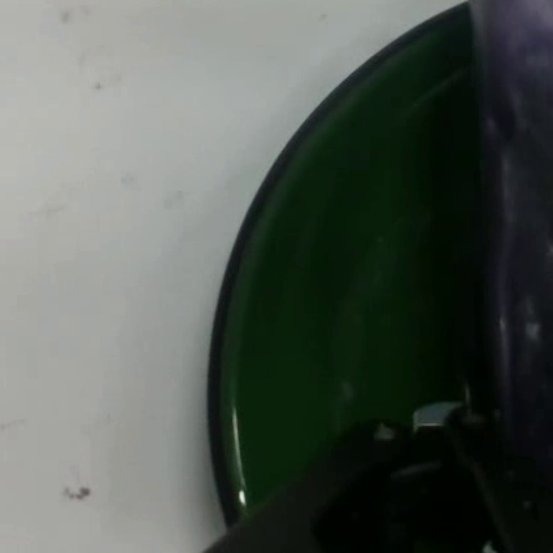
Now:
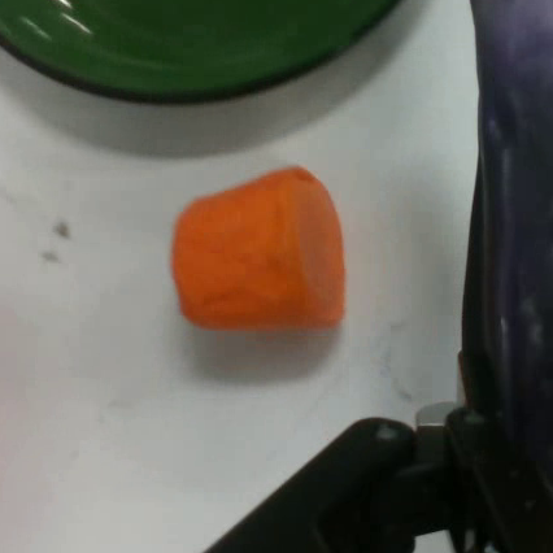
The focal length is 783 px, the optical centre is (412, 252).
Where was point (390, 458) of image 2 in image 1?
on the gripper
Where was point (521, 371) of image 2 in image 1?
moved
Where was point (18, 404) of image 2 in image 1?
out of view
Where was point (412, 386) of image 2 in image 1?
out of view
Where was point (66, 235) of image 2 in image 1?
out of view
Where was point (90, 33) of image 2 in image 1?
out of view
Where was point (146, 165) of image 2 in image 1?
out of view
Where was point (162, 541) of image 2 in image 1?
out of view
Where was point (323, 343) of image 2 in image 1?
out of view
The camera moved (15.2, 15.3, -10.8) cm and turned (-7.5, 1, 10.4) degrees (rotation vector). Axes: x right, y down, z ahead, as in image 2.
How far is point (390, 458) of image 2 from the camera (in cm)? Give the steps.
Match in image 1: it moves with the camera, so can't triangulate
Depth by eye ≈ 12.5 cm
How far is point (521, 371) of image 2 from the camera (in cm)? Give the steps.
Match in image 1: it moved, so can't triangulate
Depth by eye ≈ 15.5 cm
